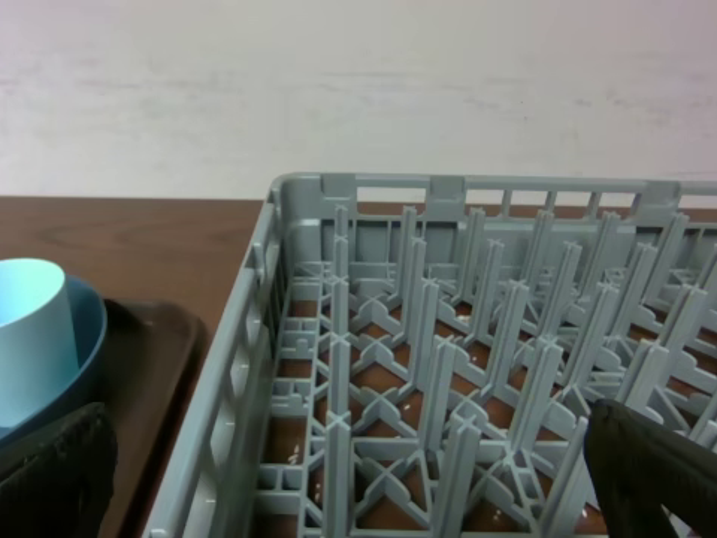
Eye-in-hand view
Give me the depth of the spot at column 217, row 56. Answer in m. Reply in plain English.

From the lens, the spot at column 217, row 56 is about 0.528 metres away.

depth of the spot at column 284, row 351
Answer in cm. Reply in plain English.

Measured from the camera, the spot at column 284, row 351 is 34.9 centimetres away.

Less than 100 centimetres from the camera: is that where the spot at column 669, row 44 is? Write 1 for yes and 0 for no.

1

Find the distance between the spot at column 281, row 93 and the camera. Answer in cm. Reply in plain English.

Looking through the camera, the spot at column 281, row 93 is about 54.8 centimetres away.

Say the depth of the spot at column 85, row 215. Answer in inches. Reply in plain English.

The distance between the lens and the spot at column 85, row 215 is 22.0 inches.

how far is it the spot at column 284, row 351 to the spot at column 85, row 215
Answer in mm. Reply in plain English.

From the spot at column 284, row 351 to the spot at column 85, row 215 it is 363 millimetres.

